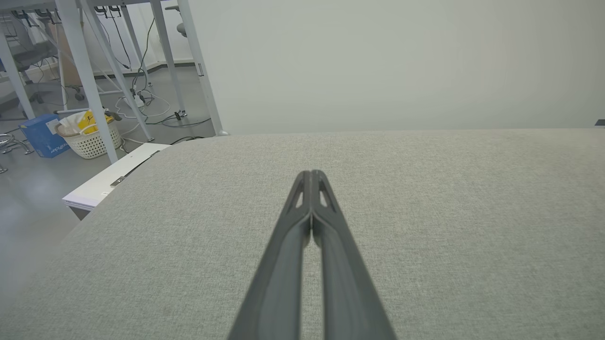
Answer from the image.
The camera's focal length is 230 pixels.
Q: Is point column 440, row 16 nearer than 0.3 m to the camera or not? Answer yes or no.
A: No
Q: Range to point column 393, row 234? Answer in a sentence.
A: Seen from the camera, point column 393, row 234 lies at a depth of 0.244 m.
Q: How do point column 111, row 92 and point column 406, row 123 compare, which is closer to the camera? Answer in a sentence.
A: In the comparison between point column 111, row 92 and point column 406, row 123, the closer to the camera is point column 406, row 123.
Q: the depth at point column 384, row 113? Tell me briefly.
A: Point column 384, row 113 is at a depth of 0.662 m.
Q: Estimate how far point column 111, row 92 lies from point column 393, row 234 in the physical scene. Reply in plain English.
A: Straight-line distance, point column 393, row 234 to point column 111, row 92: 2.699 m.
